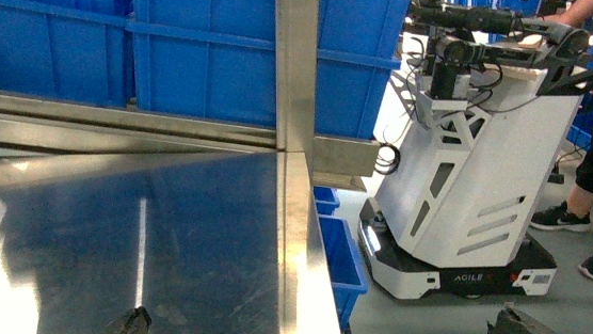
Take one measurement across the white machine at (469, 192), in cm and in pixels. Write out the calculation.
Actual size ≈ 90.6 cm
Edge pixels: (447, 291), (510, 12)
Apparent size = √((510 − 447)² + (291 − 12)²) = 286 px
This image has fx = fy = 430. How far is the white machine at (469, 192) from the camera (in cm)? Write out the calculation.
Distance = focal length × actual size ÷ apparent size = 430 × 90.6 ÷ 286 = 136.2 cm
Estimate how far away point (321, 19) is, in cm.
71.0
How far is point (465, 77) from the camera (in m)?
1.100
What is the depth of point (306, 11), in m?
0.626
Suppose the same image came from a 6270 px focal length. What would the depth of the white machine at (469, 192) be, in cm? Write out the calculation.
Distance = focal length × actual size ÷ apparent size = 6270 × 90.6 ÷ 286 = 1986.2 cm
